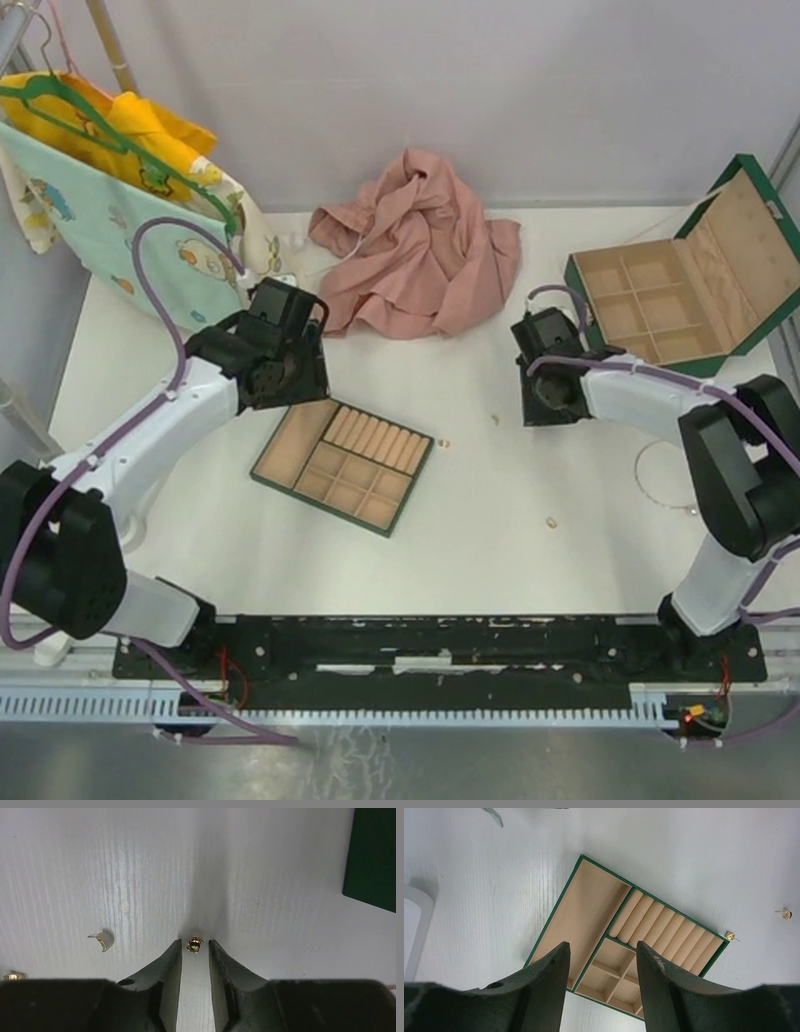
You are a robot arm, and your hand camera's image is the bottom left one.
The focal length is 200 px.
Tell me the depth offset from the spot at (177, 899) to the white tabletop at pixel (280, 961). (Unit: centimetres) About 2.1 cm.
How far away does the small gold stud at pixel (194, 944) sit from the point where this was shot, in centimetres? Roughly 14.9 cm.
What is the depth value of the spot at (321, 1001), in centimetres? 3.2 cm, roughly.
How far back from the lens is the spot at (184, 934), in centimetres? Roughly 14.9 cm.
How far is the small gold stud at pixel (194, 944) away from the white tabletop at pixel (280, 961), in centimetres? Just about 7.1 cm.
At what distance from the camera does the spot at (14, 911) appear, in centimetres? I'd estimate 14.0 cm.
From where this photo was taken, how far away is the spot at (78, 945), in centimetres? About 15.1 cm from the camera.
